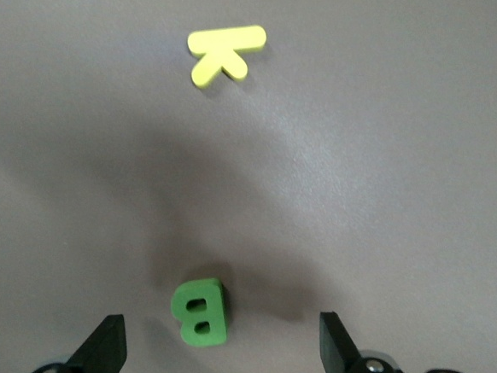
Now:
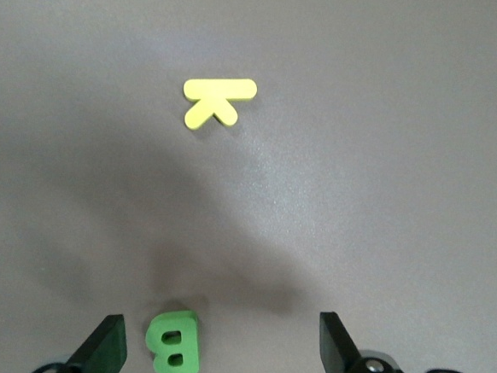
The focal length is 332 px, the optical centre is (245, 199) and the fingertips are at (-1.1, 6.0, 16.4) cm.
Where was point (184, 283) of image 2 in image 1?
[206, 251]
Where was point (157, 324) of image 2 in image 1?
[182, 293]
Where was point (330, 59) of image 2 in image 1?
out of view
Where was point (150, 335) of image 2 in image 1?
[175, 303]
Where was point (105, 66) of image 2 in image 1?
[105, 27]
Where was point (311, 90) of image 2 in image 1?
[326, 33]
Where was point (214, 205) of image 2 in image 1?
[230, 166]
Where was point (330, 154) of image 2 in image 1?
[352, 102]
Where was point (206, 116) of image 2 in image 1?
[214, 71]
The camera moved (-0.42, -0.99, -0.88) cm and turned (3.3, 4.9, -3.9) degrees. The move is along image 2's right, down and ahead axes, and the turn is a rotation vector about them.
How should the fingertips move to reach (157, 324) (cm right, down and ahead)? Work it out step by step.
Same point in image 1: (182, 293)
Lens distortion: small
With the camera's turn undone = (182, 293) rotated by (-3.3, -4.9, 3.9) degrees = (143, 311)
Parallax in x = 143 - 157 = -14 px
Pixels from centre = 143 - 245 = -102 px
Depth = (focal length * move right - pixels from centre * move ahead) / parallax = (332 * (-0.42) - (-102) * (-0.88)) / (-14) = (-139.44 - 89.76) / (-14) = -229.2 / (-14) = 16.4 cm
Right of the camera = (x - centre x) * depth / focal length = (157 - 245) * 16.4 / 332 = -4.3 cm
Down from the camera = (y - centre y) * depth / focal length = (324 - 199) * 16.4 / 332 = 6.2 cm
Offset = (right, down, depth) - fingertips = (-4.3, 6.2, 16.4) - (-1.1, 6.0, 16.4) = (-3.2, 0.2, 0.0) cm
Would closing now pinch that exact spot? maybe
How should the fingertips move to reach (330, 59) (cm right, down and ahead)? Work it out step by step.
Same point in image 1: out of view, so can't triangulate
Estimated depth ~ 16.2 cm
Right of the camera = (x - centre x) * depth / focal length = (330 - 245) * 16.2 / 332 = 4.1 cm
Down from the camera = (y - centre y) * depth / focal length = (59 - 199) * 16.2 / 332 = -6.8 cm
Offset = (right, down, depth) - fingertips = (4.1, -6.8, 16.2) - (-1.1, 6.0, 16.4) = (5.2, -12.8, -0.2) cm
Would closing now pinch that exact spot? no
